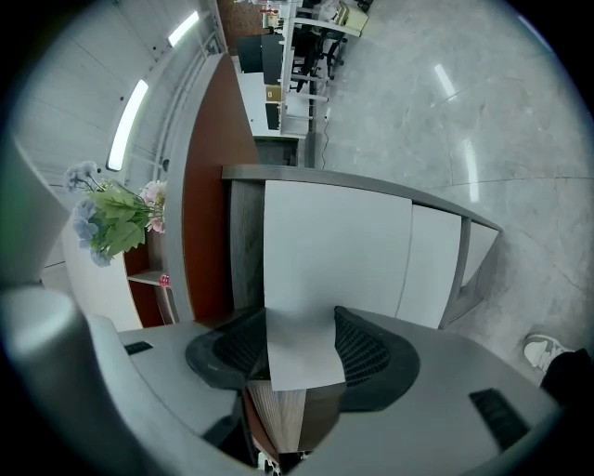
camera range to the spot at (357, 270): 96 millimeters
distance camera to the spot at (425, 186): 503 millimeters
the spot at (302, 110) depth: 2552 millimeters
